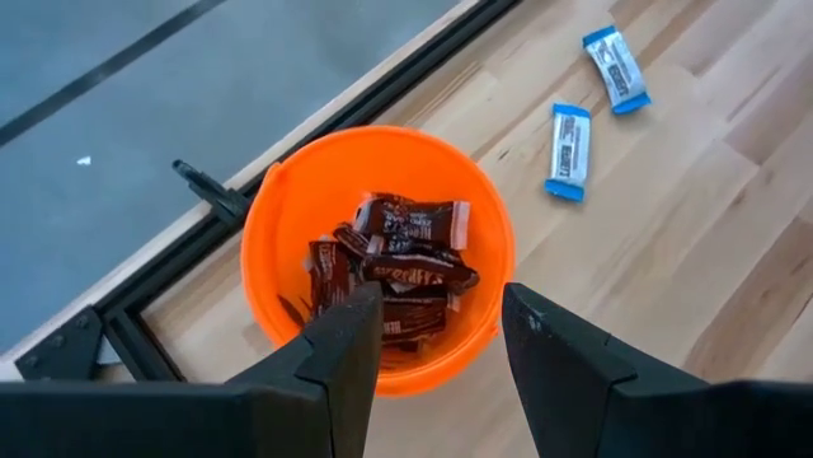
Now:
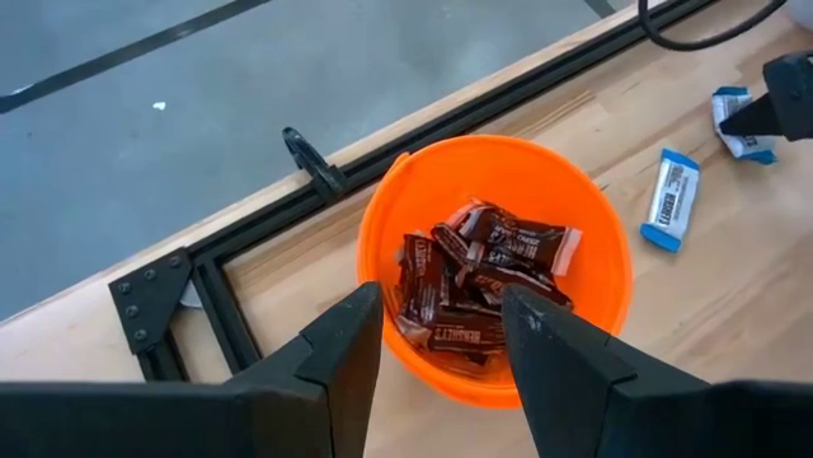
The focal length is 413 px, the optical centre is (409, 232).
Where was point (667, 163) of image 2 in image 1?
[559, 117]
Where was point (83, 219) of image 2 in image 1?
[24, 293]
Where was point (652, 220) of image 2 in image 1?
[554, 175]
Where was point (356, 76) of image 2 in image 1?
[280, 89]
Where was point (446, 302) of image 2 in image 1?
hidden
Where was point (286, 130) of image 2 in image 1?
[175, 163]
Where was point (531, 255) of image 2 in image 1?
[427, 235]
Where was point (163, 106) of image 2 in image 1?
[88, 160]
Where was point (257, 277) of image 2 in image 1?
[178, 317]
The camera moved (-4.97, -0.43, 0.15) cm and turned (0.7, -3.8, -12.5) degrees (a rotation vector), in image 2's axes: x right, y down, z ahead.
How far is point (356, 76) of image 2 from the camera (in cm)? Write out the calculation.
Same point in image 1: (280, 89)
Lens distortion: small
With the camera's turn undone = (280, 89) rotated by (-0.7, 3.8, 12.5) degrees = (342, 76)
Parallax in x = 342 - 356 = -14 px
Pixels from centre = 342 - 409 = -67 px
Depth = (focal length * move right - pixels from centre * move ahead) / parallax = (413 * (-4.97) - (-67) * 0.15) / (-14) = (-2052.61 - (-10.05)) / (-14) = -2042.56 / (-14) = 145.9 cm
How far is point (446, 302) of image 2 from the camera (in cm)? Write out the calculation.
Same point in image 1: hidden, so can't triangulate
Depth: about 27.1 cm
